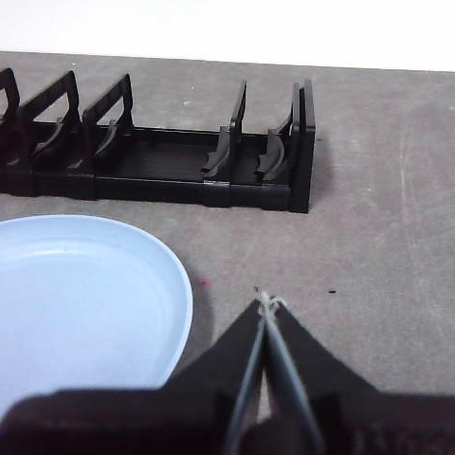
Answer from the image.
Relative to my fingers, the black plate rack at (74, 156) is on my left.
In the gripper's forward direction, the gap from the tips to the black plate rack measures 314 millimetres.
